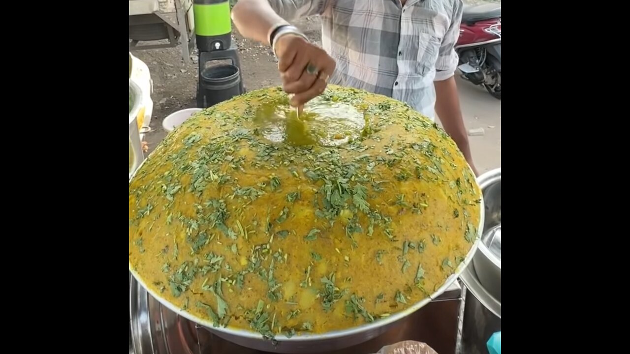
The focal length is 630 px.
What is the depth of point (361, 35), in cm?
184.7
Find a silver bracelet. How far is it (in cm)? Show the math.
Location: (285, 33)
Opposite edges: (271, 43), (299, 30)
Apparent span = sqrt((299 - 271)^2 + (43 - 30)^2) = 31 px
True span: about 6.3 cm
Distance = focal length * true span / apparent span = 630 * 6.3 / 31 = 128.0 cm
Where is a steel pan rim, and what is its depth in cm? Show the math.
Location: (328, 334)
Opposite edges: (149, 293), (467, 268)
Apparent span = sqrt((467 - 149)^2 + (293 - 268)^2) = 319 px
True span: about 56.7 cm
Distance = focal length * true span / apparent span = 630 * 56.7 / 319 = 112.0 cm
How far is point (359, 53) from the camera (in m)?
1.88
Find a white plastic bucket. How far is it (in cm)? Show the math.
Location: (178, 118)
Opposite edges: (162, 127), (201, 108)
Apparent span = sqrt((201 - 162)^2 + (127 - 108)^2) = 43 px
True span: about 16.8 cm
Distance = focal length * true span / apparent span = 630 * 16.8 / 43 = 246.1 cm
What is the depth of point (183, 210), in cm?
119.0
